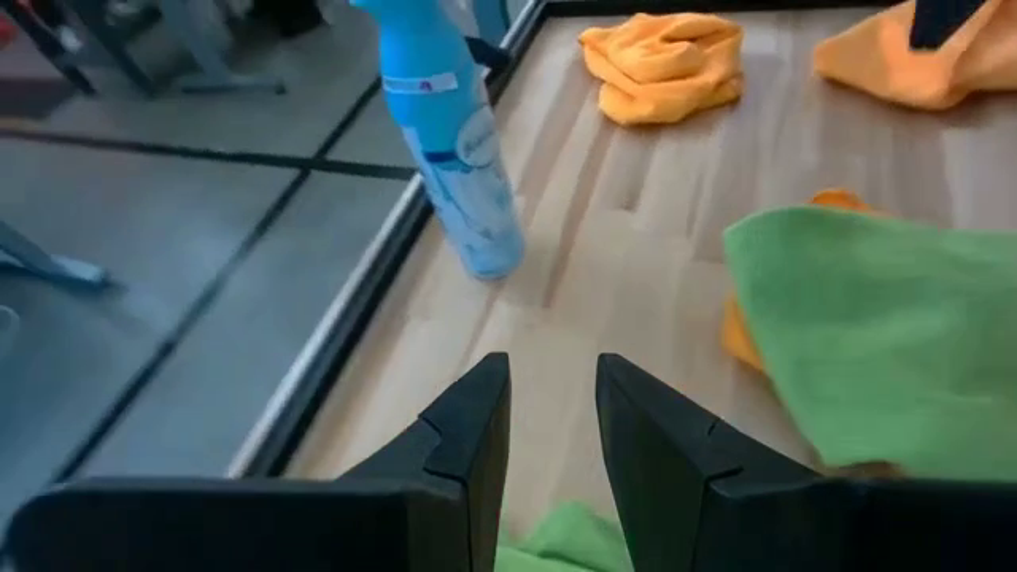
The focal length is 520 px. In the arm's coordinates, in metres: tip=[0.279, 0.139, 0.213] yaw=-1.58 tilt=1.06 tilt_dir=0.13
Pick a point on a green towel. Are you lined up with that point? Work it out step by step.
Green towel: at (877, 294)
Where the gripper would land if lowered vertically: below the image
Error right in the image ~ 0.158 m
Error up in the image ~ 0.127 m
Image right, in the arm's axes = (cos(yaw), sin(yaw)) = (cos(-1.58), sin(-1.58)) = (-0.009, -1.000)
Image up, in the arm's axes = (-sin(yaw), cos(yaw)) = (1.000, -0.009)
Move = error right * image right + error up * image up = 0.158 * (-0.009, -1.000) + 0.127 * (1.000, -0.009) = (0.126, -0.159) m
Target = tip + move = (0.279, 0.139) + (0.126, -0.159) = (0.405, -0.020) m
Length of the move = sqrt(0.126**2 + (-0.159)**2) = 0.203 m
Lined up (within 0.02 m)? 0.203 >= 0.02, so no
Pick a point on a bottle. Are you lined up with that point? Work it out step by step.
Bottle: at (436, 94)
Where the gripper would land if lowered vertically: below the image
Error right in the image ~ -0.067 m
Error up in the image ~ 0.217 m
Image right, in the arm's axes = (cos(yaw), sin(yaw)) = (cos(-1.58), sin(-1.58)) = (-0.009, -1.000)
Image up, in the arm's axes = (-sin(yaw), cos(yaw)) = (1.000, -0.009)
Move = error right * image right + error up * image up = -0.067 * (-0.009, -1.000) + 0.217 * (1.000, -0.009) = (0.218, 0.065) m
Target = tip + move = (0.279, 0.139) + (0.218, 0.065) = (0.497, 0.204) m
Length of the move = sqrt(0.218**2 + 0.065**2) = 0.227 m
Lined up (within 0.02 m)? 0.227 >= 0.02, so no
